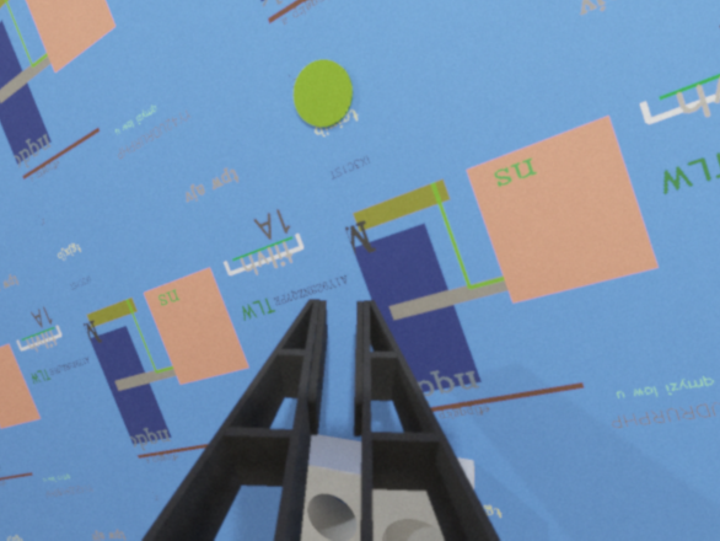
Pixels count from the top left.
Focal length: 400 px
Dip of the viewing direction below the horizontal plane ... 67 degrees
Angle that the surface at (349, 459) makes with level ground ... 90 degrees
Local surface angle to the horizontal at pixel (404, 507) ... 0 degrees
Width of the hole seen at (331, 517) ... 0.02 m
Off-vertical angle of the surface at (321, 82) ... 90 degrees
